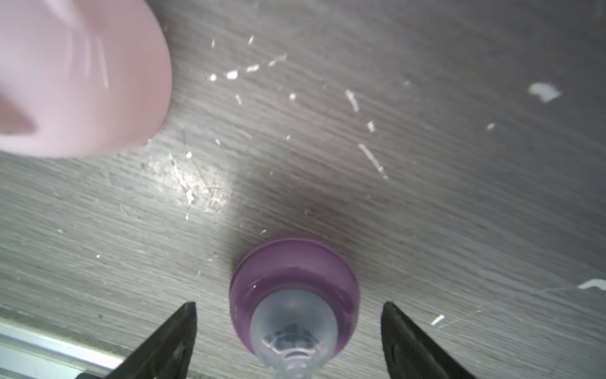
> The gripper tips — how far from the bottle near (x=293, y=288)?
About 1.4 cm
